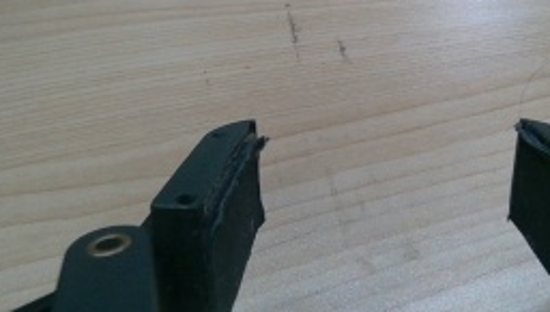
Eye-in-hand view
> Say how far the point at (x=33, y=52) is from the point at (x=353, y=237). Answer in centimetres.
17.5 cm
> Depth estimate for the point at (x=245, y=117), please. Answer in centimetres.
20.1 cm
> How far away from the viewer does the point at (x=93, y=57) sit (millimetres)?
229 mm
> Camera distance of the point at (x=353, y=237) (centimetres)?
16.6 cm
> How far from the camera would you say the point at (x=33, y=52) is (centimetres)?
23.4 cm
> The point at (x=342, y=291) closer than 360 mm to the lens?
yes
